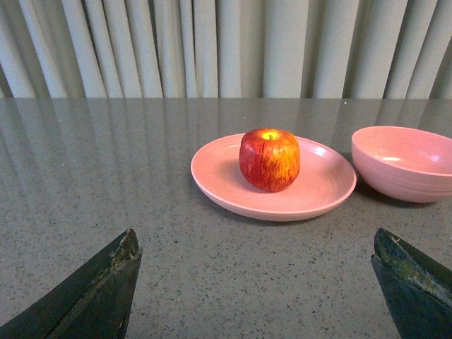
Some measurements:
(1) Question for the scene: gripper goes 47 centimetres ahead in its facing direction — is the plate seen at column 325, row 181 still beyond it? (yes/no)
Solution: no
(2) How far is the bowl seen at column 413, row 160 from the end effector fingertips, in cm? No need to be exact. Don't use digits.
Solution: thirty-seven centimetres
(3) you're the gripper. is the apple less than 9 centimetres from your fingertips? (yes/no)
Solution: no
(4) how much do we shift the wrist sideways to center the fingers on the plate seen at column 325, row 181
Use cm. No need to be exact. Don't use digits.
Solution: right by twelve centimetres
